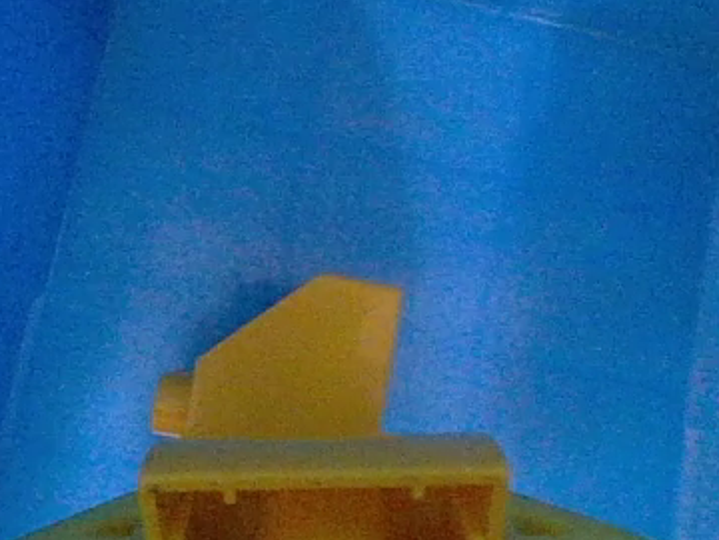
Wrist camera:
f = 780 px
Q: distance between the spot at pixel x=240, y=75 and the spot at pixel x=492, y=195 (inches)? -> 2.1
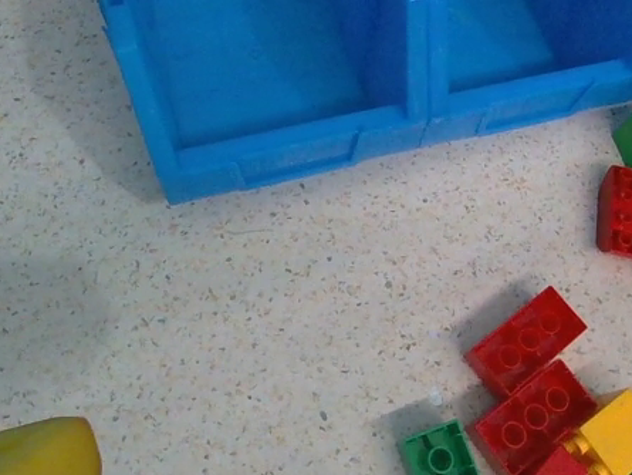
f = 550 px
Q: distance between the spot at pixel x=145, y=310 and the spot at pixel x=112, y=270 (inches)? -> 1.3
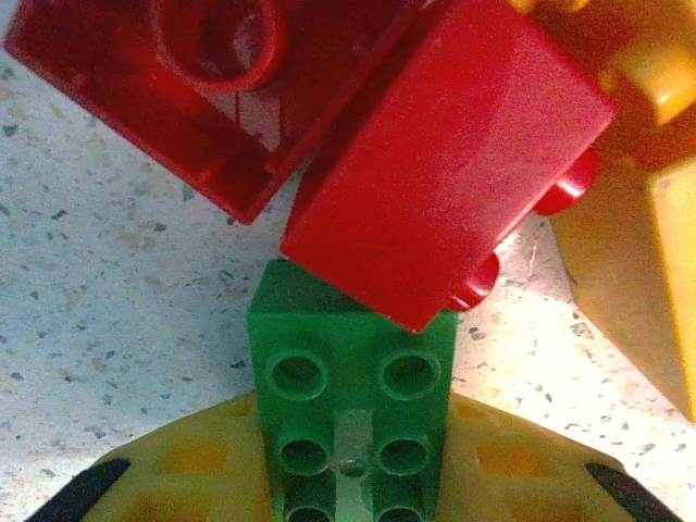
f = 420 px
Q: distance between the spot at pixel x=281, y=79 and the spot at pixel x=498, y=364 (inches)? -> 2.8
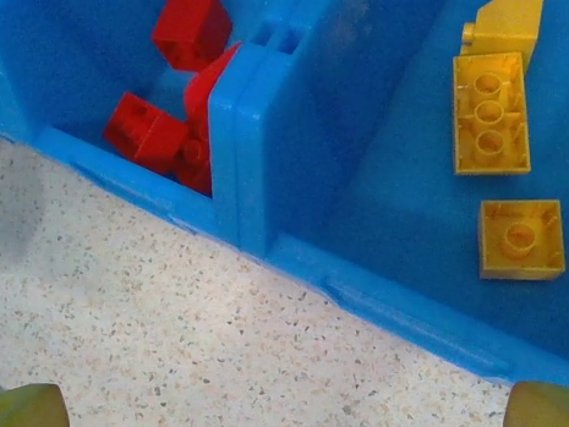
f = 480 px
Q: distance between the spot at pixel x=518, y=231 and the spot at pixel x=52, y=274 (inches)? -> 10.4
